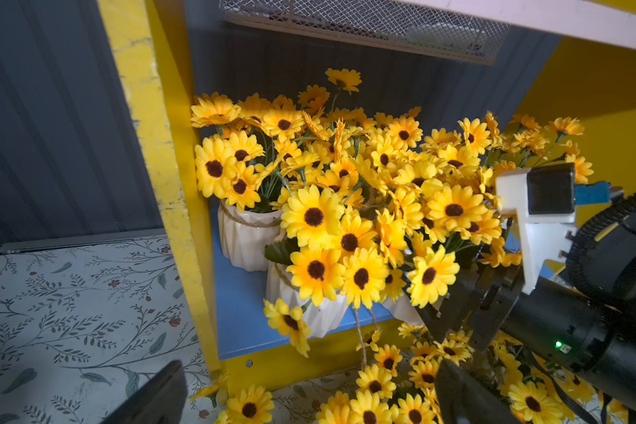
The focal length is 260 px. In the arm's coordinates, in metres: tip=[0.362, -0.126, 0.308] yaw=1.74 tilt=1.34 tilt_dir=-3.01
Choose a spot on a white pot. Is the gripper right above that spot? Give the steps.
White pot: pixel (403, 310)
Going straight down, the gripper lands: below the image
Gap right in the image ≈ 0.124 m
Gap up in the image ≈ 0.119 m
Image right, in the arm's axes = (cos(yaw), sin(yaw)) = (cos(1.74), sin(1.74)) = (-0.168, 0.986)
Image up, in the arm's axes = (-sin(yaw), cos(yaw)) = (-0.986, -0.168)
Move = gap right · image right + gap up · image up = 0.124 · (-0.168, 0.986) + 0.119 · (-0.986, -0.168) = (-0.138, 0.102) m
New position = tip + move = (0.362, -0.126) + (-0.138, 0.102) = (0.224, -0.024) m
Length of the move = √((-0.138)² + 0.102²) = 0.172 m
Lined up (within 0.02 m)? 0.172 ≥ 0.02, so no
